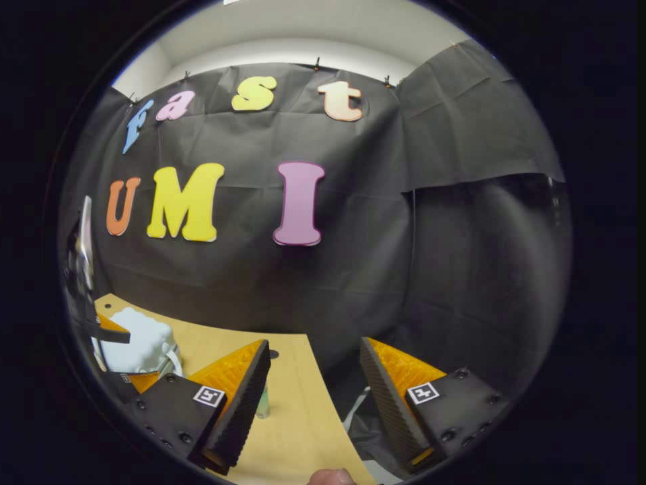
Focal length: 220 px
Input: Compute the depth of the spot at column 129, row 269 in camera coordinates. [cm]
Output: 60.8 centimeters
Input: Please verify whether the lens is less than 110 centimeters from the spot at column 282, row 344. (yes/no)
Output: yes
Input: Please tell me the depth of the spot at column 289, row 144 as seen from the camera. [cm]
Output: 77.4 centimeters
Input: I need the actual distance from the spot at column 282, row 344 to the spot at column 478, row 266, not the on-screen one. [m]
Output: 0.731 meters
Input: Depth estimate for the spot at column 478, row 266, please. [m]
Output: 0.568 meters
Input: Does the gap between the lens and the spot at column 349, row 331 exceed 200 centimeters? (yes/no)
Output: no
